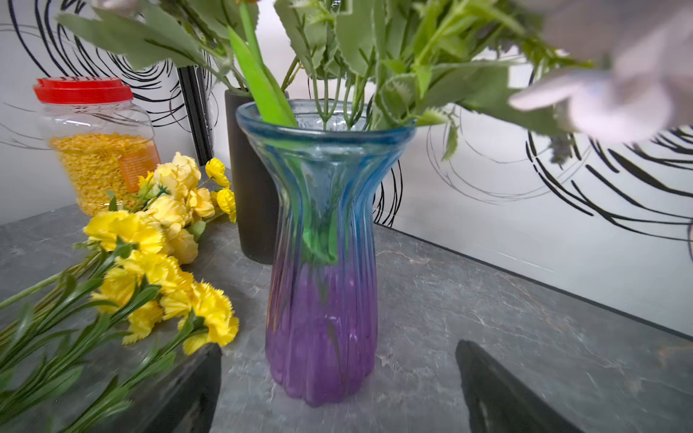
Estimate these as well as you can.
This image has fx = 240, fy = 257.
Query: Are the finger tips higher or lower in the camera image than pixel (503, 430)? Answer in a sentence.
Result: The finger tips are higher in the camera image.
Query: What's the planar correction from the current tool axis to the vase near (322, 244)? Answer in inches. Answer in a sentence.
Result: The sideways and vertical offset from the gripper's axis to the vase near (322, 244) is 0.5 inches left and 0.1 inches up.
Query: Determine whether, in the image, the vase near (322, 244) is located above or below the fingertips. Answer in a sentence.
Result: In the image, the vase near (322, 244) is above the fingertips.
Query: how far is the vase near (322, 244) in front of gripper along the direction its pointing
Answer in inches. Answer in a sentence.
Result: The fingertips would draw level with the vase near (322, 244) after a forward move of 2.7 inches.
